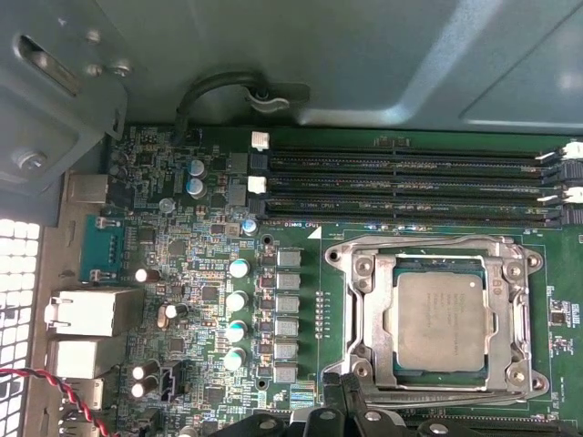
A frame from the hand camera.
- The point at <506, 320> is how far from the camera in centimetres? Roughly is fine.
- I'd say 16 cm.
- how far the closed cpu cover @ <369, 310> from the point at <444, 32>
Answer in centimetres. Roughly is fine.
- About 11 cm, straight-line.
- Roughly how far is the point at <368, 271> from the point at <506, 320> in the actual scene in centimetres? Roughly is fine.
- approx 7 cm
